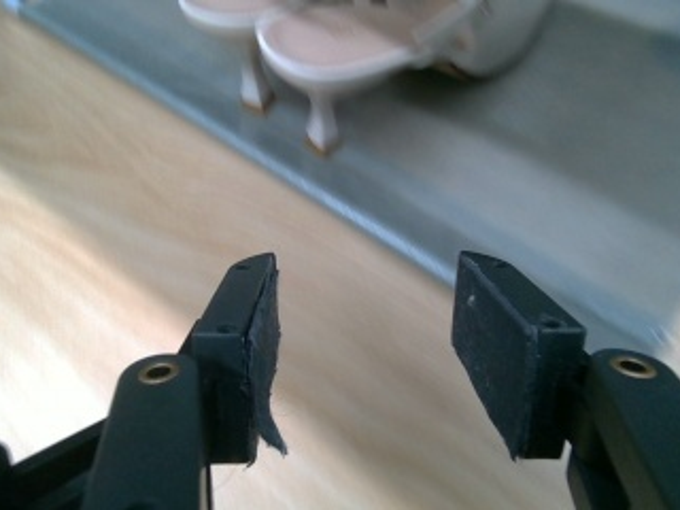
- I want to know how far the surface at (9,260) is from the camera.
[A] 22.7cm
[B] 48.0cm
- A
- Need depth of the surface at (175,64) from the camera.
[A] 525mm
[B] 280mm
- B
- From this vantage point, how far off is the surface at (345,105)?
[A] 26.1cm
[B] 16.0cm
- A
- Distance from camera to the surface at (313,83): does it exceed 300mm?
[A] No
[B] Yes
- A
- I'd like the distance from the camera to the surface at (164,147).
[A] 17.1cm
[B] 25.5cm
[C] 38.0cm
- B
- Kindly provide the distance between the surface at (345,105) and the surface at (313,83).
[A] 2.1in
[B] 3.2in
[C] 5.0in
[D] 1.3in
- B
